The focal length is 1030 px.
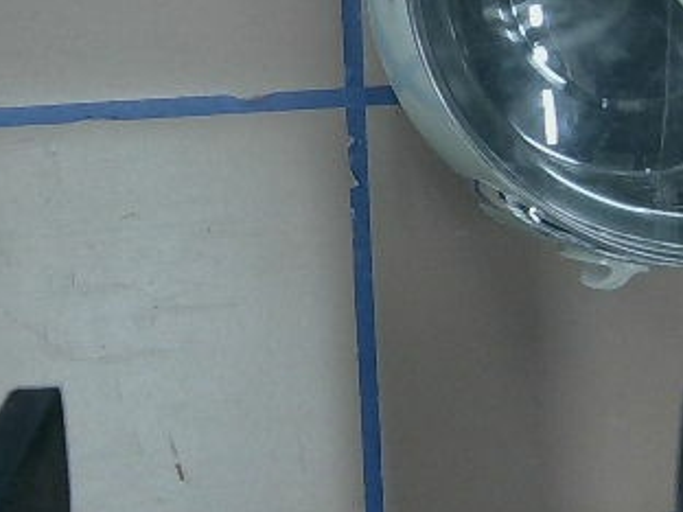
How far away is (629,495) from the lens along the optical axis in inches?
22.23

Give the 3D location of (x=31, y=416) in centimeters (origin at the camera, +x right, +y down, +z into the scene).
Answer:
(-4.0, 2.1, 13.2)

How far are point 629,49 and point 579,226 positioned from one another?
97mm

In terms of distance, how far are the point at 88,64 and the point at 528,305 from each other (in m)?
0.26

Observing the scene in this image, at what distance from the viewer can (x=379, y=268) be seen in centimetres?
53.4

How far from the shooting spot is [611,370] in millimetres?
551

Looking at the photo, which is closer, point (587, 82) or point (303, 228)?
point (587, 82)

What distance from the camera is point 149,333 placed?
536mm

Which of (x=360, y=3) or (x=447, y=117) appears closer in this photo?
(x=447, y=117)

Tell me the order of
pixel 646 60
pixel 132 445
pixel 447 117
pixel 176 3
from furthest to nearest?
pixel 132 445 → pixel 176 3 → pixel 646 60 → pixel 447 117

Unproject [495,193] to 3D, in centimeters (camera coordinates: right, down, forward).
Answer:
(6.2, -2.5, 41.3)

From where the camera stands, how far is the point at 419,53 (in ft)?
1.25

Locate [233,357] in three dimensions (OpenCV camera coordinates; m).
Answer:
(-0.057, 0.053, 0.540)

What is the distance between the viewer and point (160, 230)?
0.53m

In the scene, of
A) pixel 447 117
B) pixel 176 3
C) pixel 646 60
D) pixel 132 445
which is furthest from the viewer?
pixel 132 445

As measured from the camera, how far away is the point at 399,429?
0.55 metres

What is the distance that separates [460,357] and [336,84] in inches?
6.18

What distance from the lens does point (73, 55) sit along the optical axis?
506mm

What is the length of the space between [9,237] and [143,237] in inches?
2.71

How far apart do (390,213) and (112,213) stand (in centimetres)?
14.3

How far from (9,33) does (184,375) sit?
7.77 inches

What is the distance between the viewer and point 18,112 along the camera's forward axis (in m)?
0.51
